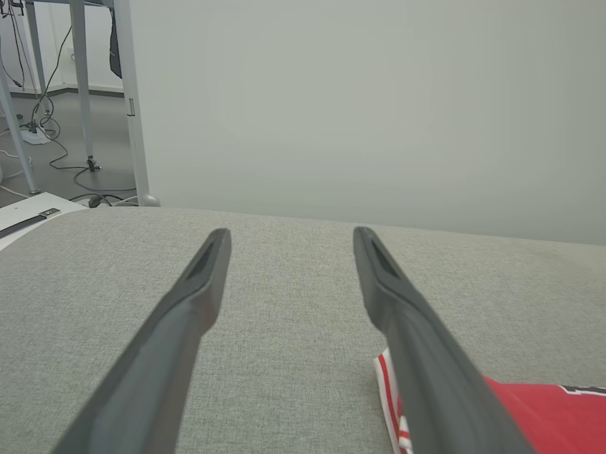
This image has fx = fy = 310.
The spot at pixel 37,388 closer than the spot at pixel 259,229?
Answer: Yes.
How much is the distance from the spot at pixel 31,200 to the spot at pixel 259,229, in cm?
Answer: 65.8 cm.
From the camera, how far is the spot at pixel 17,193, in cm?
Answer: 93.3 cm.
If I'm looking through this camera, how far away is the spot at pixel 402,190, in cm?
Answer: 62.0 cm.
